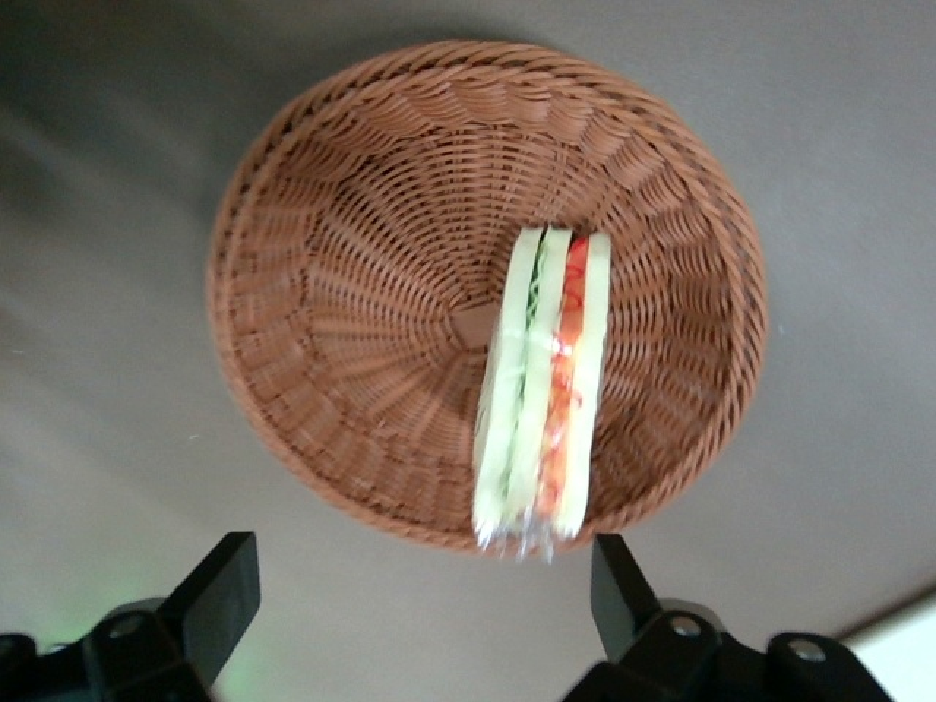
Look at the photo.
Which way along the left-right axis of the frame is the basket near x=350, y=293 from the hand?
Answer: left
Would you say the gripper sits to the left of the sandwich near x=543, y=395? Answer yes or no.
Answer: yes
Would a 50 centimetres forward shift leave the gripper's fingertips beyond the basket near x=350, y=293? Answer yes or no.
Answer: yes
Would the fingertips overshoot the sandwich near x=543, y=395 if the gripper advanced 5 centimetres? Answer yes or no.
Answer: no
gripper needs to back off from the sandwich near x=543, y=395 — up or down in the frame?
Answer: down
